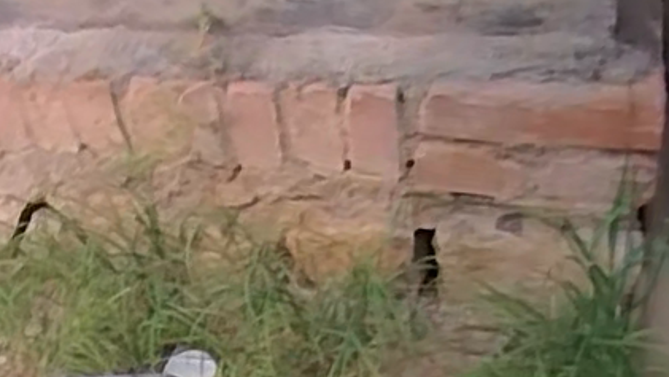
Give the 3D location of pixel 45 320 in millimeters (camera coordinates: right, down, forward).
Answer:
(-331, 151, 1118)

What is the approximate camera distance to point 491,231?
1044mm

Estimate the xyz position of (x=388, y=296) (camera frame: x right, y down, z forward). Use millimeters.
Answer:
(58, 117, 1090)

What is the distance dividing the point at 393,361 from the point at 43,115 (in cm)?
48.2

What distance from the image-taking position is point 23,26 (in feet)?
3.65

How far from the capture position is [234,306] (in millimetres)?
1079

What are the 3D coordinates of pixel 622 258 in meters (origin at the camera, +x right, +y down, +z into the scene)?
(0.279, 0.068, 0.999)

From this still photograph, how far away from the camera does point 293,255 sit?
1134mm

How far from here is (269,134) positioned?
3.442 feet

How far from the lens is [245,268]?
1139mm

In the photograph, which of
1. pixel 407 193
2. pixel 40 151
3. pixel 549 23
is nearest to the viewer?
pixel 549 23

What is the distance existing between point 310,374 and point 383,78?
32.3 cm

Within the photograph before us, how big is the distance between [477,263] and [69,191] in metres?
0.49

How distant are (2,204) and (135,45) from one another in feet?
0.97

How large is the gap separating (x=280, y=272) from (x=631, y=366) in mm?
394

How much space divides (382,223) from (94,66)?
0.36 meters

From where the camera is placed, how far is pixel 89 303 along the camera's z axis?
1.12 meters

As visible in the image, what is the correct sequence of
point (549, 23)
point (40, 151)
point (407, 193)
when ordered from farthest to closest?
point (40, 151), point (407, 193), point (549, 23)

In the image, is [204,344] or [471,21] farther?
[204,344]

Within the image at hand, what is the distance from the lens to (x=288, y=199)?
110.6 centimetres

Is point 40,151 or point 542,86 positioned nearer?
point 542,86

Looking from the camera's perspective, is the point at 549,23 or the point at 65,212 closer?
the point at 549,23

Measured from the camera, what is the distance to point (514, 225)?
3.391ft
